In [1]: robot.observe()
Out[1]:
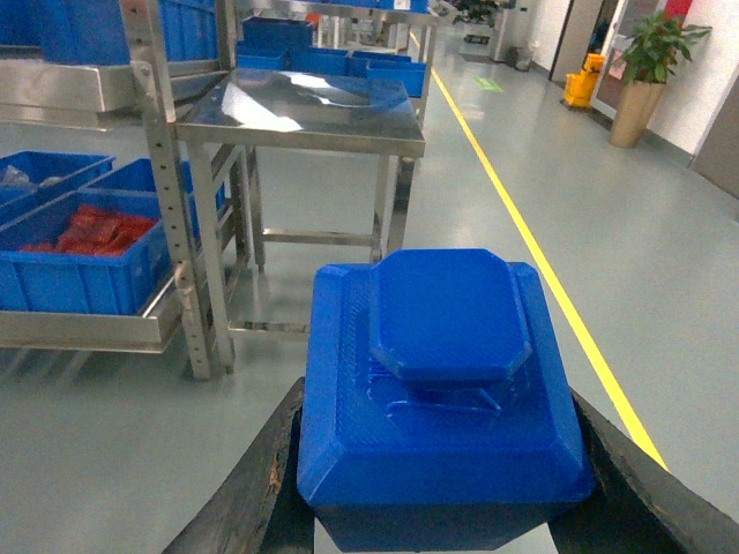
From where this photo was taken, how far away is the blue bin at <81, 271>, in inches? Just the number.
40
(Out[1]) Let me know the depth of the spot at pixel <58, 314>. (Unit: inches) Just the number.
41
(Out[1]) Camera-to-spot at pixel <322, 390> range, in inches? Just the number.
3
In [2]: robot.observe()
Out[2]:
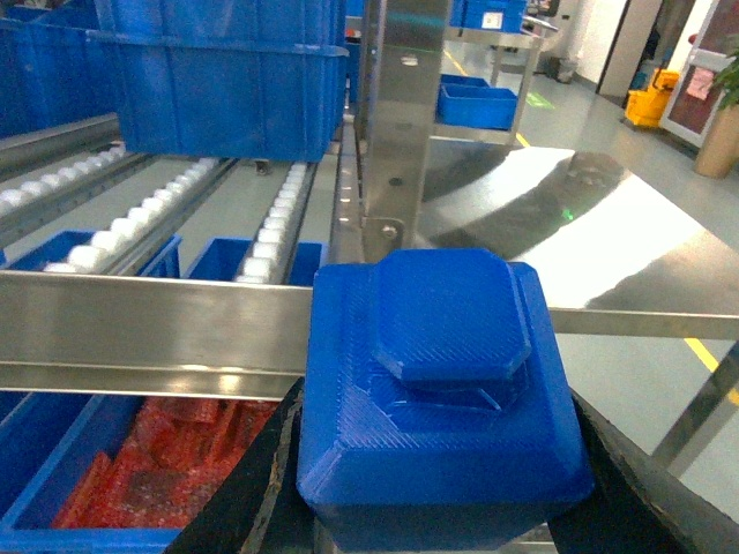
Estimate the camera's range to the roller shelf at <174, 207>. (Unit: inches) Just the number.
22
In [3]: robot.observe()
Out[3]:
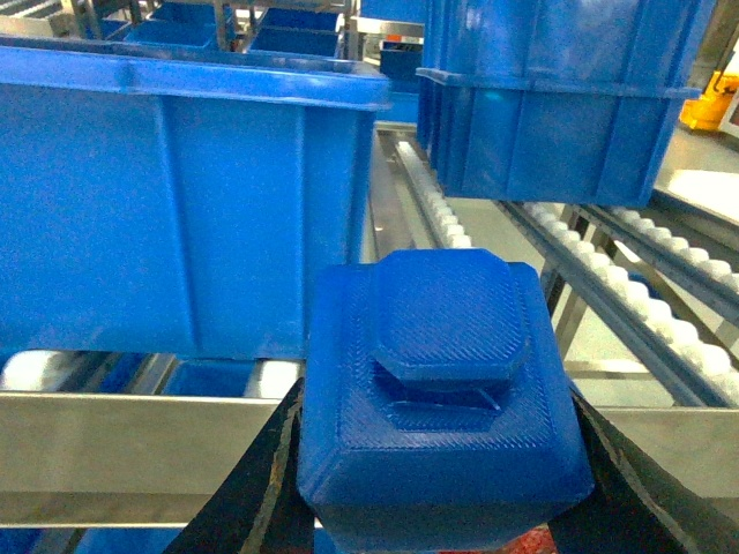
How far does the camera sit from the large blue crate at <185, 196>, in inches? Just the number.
9
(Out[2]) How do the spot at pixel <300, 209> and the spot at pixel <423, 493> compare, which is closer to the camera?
spot at pixel <423, 493>
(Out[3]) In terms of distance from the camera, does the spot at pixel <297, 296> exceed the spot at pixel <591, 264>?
No.
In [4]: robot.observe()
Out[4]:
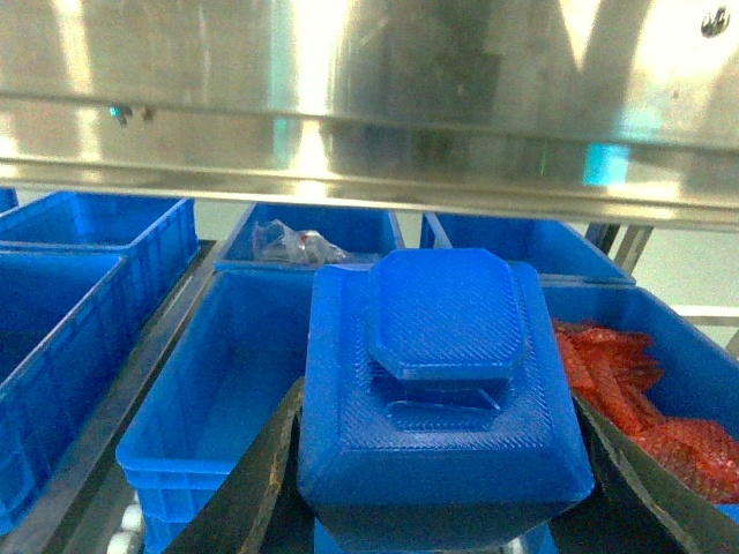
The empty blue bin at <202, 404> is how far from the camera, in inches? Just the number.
26
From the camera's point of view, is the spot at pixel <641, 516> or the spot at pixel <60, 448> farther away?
spot at pixel <60, 448>
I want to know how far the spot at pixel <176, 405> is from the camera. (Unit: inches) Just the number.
21
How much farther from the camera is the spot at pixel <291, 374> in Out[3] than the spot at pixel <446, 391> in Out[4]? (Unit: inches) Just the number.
9
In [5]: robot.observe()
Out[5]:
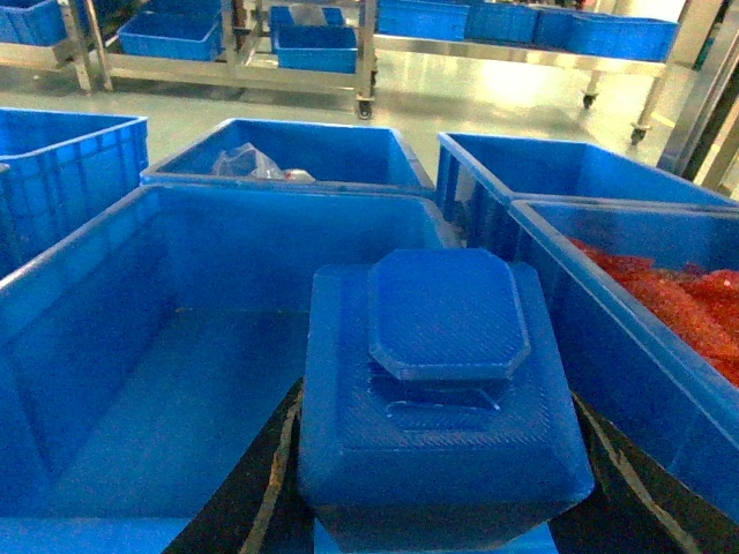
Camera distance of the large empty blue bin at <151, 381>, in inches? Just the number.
18
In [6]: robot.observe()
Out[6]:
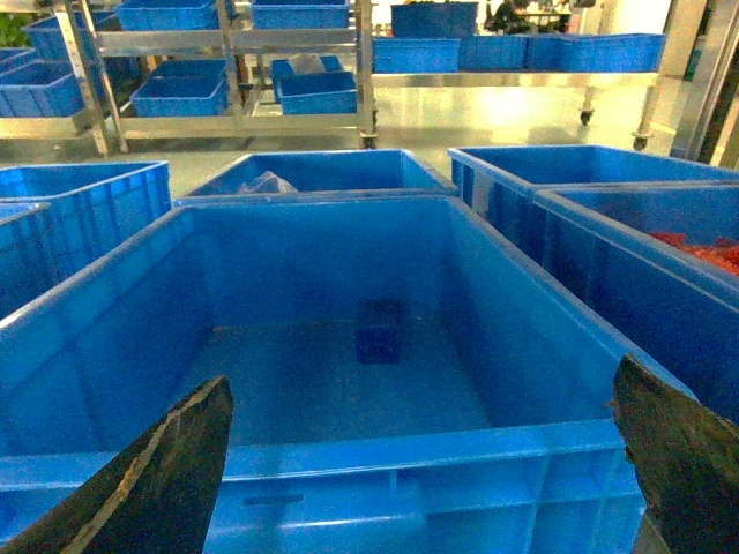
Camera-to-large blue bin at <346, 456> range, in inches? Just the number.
6
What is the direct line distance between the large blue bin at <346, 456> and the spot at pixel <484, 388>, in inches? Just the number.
11
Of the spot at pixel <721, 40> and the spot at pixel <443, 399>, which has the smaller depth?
spot at pixel <443, 399>
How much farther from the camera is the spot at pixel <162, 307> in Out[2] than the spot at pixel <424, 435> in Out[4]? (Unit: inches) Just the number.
10
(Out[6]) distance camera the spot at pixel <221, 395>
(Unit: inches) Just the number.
4
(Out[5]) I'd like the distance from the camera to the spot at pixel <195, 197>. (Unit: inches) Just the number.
20
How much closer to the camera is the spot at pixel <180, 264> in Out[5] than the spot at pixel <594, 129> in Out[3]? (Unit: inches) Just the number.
4
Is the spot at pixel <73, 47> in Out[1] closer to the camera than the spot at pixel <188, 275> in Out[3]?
No.
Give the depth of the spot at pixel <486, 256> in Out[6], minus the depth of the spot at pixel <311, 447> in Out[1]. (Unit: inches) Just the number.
13
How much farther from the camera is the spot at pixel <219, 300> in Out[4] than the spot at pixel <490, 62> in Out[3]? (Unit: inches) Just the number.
5
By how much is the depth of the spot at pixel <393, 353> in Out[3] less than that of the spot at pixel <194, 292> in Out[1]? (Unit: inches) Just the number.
45
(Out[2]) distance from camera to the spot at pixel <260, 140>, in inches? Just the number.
28
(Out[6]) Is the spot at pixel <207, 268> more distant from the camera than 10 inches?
Yes.
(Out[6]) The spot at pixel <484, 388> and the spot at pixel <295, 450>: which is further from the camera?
spot at pixel <484, 388>
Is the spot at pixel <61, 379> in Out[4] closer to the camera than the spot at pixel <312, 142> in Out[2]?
Yes.
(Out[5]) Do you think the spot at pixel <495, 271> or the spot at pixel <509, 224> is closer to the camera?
spot at pixel <495, 271>
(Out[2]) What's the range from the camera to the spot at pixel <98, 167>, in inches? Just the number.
26
